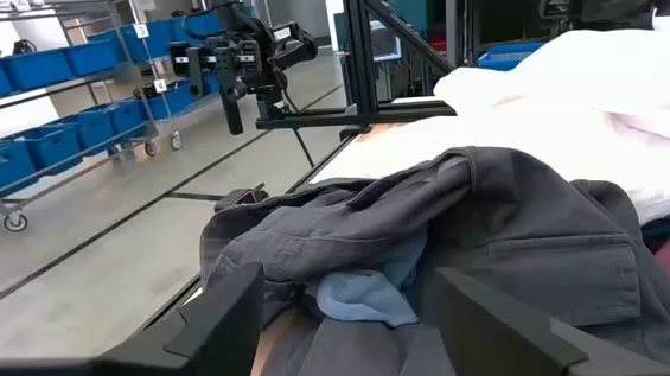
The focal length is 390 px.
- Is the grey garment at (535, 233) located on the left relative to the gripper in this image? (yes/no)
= No.
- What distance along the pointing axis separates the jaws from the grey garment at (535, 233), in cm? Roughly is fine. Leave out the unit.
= 11
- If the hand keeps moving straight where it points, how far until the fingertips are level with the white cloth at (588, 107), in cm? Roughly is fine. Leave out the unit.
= 26
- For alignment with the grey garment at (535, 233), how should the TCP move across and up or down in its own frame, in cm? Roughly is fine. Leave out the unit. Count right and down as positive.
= (12, 3)
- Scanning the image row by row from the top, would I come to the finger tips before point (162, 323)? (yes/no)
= Yes.
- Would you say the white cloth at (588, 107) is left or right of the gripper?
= right
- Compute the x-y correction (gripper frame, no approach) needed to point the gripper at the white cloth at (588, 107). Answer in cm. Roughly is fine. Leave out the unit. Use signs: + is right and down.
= (23, -3)
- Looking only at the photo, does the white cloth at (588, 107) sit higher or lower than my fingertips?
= Higher.
